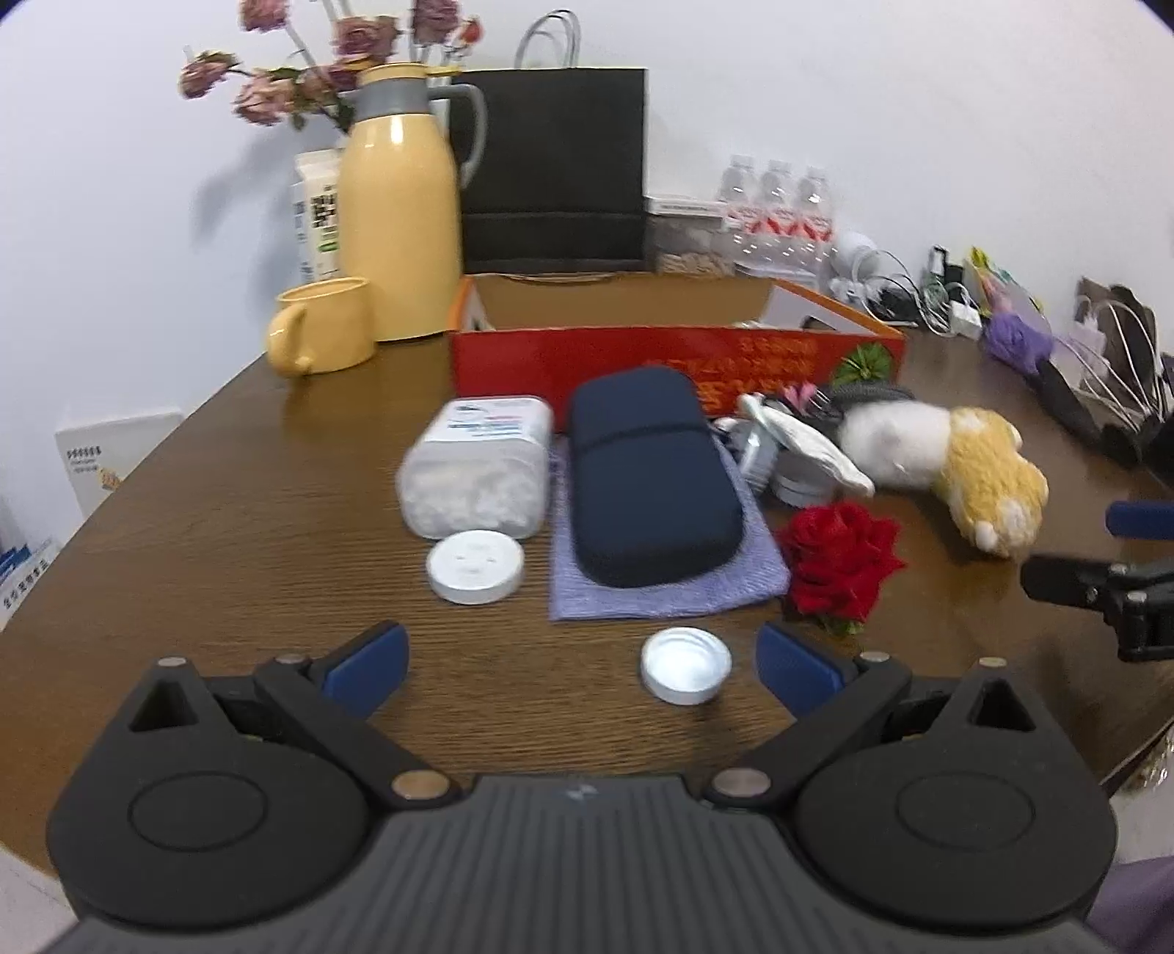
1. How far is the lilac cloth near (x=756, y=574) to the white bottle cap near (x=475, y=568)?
11.7 cm
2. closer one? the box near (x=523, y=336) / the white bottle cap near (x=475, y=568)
the white bottle cap
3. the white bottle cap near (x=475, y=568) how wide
4.1 cm
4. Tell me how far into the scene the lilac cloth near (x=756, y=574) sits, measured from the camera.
21.9 cm
